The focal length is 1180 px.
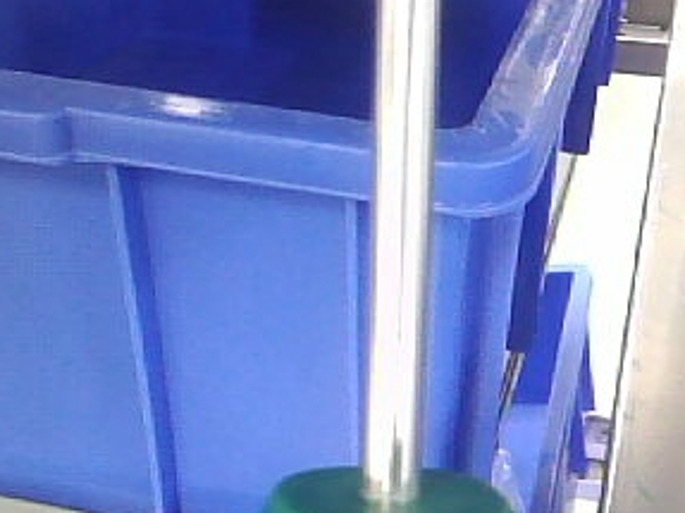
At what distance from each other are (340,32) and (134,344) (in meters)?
0.448

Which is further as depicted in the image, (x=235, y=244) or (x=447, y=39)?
(x=447, y=39)

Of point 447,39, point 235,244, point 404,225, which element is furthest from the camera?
point 447,39

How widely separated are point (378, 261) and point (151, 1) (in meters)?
0.704

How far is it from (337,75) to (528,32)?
0.412m

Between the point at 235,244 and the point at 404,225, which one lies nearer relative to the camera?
the point at 404,225

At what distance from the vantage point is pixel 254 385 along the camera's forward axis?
353 mm

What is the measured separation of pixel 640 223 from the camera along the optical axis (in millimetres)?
588

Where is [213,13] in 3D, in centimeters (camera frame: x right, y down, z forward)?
(-8.4, -15.9, 78.2)

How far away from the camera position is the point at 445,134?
30.1 cm

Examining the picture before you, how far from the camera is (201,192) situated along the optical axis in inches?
12.67

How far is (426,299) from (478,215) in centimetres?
18.7

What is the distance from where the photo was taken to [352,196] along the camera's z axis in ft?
0.981

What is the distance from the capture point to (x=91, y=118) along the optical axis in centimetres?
31.1

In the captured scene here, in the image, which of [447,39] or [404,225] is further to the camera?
[447,39]

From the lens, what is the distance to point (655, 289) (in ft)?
1.661

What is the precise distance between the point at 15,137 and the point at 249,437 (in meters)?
0.116

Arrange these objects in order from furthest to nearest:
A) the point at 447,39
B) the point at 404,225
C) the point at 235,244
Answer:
the point at 447,39 > the point at 235,244 > the point at 404,225

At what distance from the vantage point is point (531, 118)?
1.011 feet

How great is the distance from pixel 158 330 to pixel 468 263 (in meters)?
0.096

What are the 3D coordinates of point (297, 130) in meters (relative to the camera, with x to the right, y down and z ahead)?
(-0.011, -0.032, 0.302)

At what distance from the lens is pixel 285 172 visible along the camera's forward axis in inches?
11.88

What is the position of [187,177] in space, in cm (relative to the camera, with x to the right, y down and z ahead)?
(-4.2, -2.1, 32.1)
